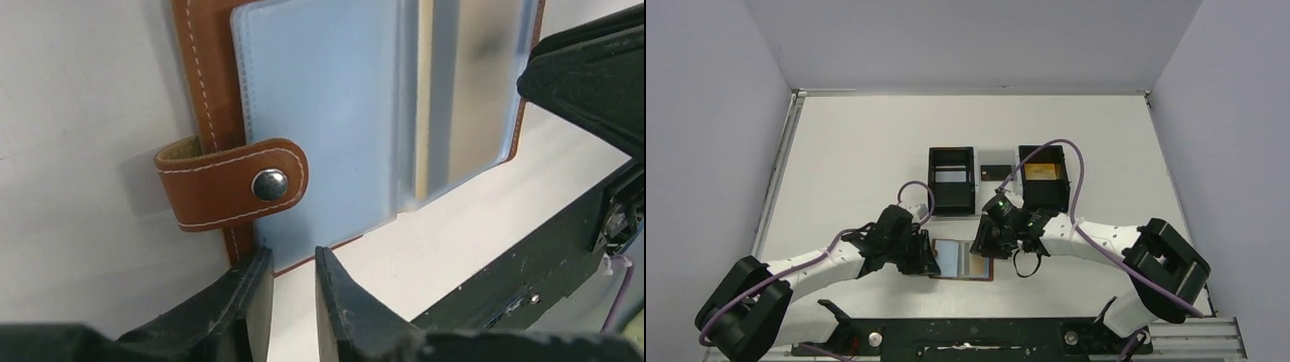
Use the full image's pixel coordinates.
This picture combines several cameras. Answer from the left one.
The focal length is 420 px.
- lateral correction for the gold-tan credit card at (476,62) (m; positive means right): 0.071
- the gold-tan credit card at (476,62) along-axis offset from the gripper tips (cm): 6.7
